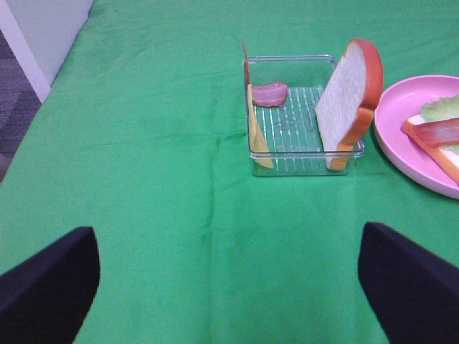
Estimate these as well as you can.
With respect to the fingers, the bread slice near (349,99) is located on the right.
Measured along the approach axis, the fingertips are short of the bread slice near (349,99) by 29.0 cm.
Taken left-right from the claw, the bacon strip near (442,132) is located 26.7 cm right.
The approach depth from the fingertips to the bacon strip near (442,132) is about 31.5 cm.
